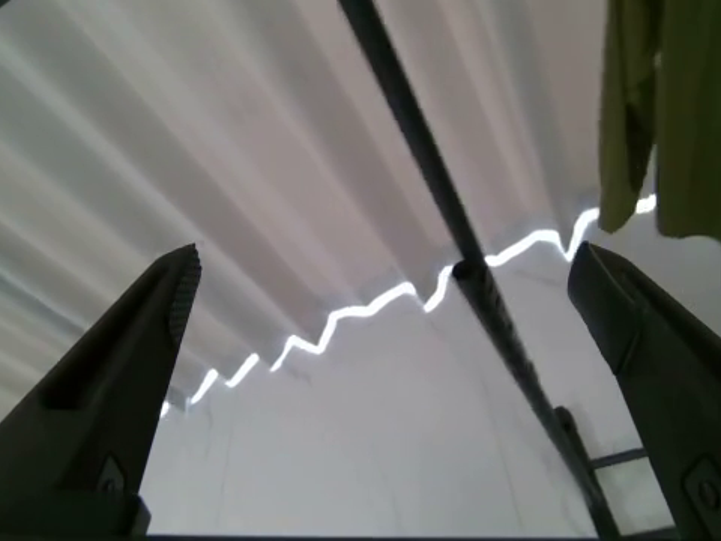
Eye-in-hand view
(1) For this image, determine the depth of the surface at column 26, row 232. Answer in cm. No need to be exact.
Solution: 116cm
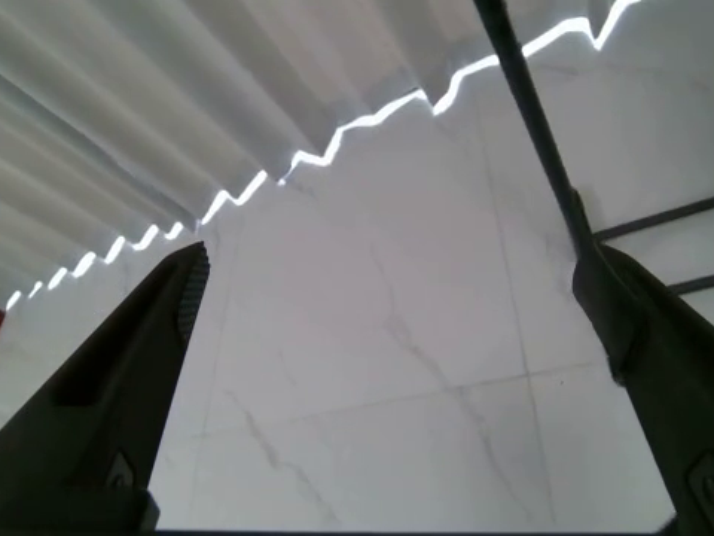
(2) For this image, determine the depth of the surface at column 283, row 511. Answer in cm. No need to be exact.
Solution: 98cm
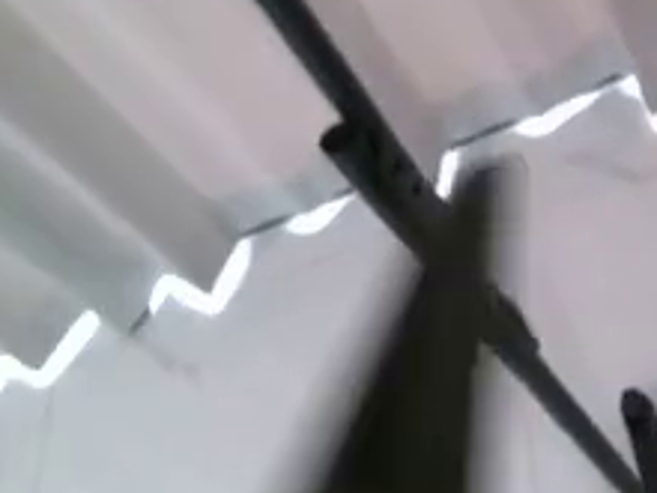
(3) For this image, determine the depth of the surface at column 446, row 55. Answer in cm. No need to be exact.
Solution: 142cm
